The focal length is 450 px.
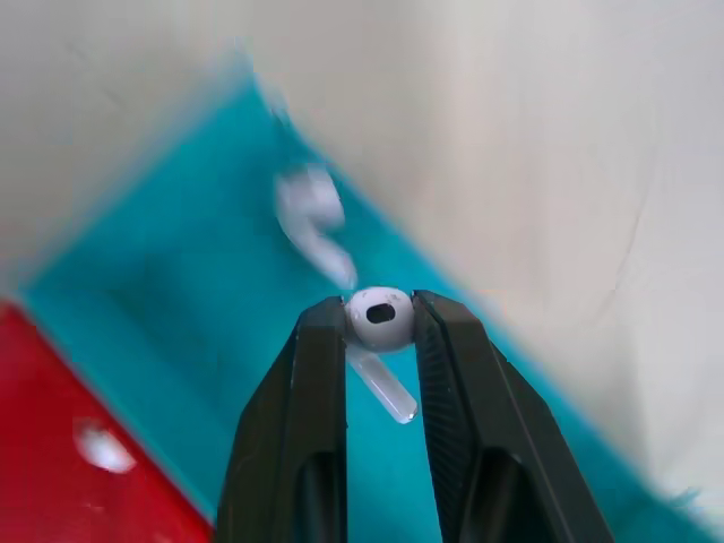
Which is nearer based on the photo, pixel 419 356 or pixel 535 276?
pixel 419 356

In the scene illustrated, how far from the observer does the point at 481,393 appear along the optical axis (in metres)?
0.06

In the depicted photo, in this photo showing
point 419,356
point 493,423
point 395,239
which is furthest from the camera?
point 395,239

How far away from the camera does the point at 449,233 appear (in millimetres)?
148

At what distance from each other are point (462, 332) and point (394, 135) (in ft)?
0.31

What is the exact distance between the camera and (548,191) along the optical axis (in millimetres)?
153

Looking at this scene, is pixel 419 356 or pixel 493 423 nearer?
pixel 493 423

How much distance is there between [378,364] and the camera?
10.5 cm

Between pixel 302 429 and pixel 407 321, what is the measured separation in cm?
4.1

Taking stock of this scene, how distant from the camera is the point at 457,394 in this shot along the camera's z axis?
65 millimetres

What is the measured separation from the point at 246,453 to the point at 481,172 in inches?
4.89

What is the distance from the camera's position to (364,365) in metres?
0.10

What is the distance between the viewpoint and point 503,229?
0.497 feet

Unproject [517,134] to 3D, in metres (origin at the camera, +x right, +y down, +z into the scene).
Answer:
(0.056, -0.048, 0.155)

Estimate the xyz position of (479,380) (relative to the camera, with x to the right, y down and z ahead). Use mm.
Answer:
(18, 16, 65)

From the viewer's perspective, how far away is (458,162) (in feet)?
0.50

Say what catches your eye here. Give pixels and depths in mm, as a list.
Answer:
- earbud [379,319]: 96 mm
